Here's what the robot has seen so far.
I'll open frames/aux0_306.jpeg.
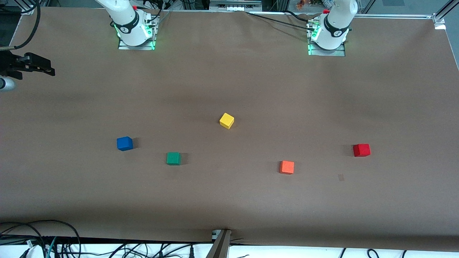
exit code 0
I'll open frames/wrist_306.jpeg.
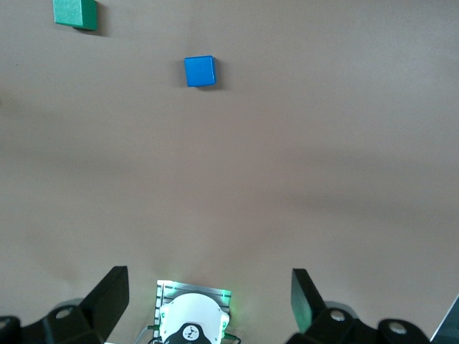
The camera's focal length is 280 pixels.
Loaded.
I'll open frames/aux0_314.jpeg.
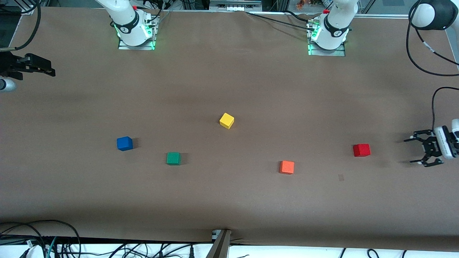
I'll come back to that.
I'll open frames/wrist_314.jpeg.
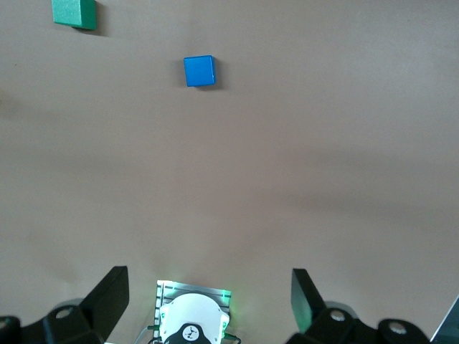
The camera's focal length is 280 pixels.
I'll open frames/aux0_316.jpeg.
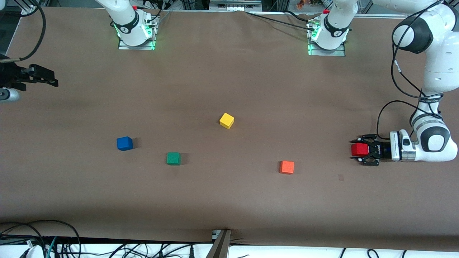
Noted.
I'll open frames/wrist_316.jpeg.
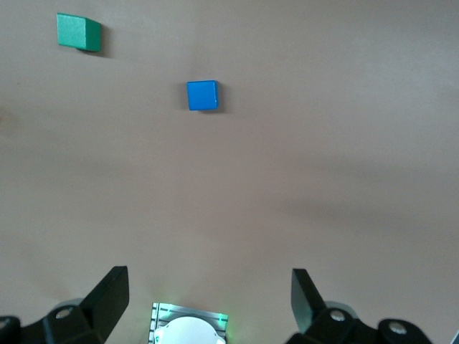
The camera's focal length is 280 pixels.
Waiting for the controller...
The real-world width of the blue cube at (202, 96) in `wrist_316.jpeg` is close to 56 mm.
